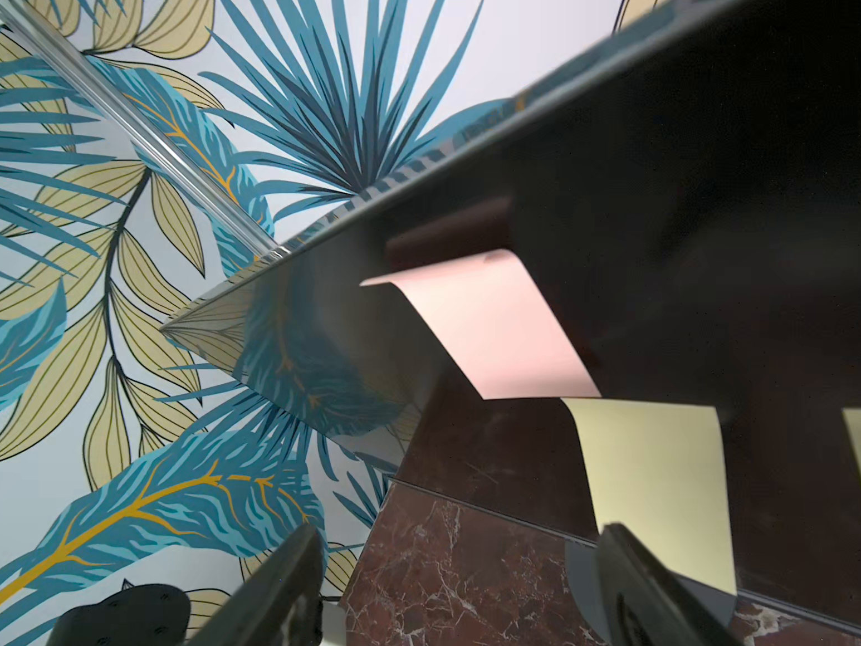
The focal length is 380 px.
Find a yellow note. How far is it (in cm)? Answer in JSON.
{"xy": [650, 446], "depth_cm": 13.8}
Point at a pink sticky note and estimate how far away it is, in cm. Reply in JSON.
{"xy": [475, 297], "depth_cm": 11.9}
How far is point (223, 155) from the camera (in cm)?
63.1
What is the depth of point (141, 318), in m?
0.606
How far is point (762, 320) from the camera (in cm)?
8.5
